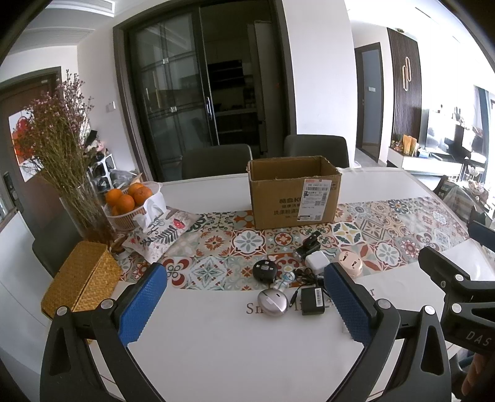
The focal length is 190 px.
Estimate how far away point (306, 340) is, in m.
0.268
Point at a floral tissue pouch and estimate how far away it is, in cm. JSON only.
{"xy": [164, 230], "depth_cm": 48.7}
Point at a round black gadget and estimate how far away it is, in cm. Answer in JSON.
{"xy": [264, 270], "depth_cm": 38.6}
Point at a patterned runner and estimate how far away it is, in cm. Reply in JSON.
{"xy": [387, 238], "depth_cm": 42.5}
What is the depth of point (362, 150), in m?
3.202
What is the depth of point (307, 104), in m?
1.362
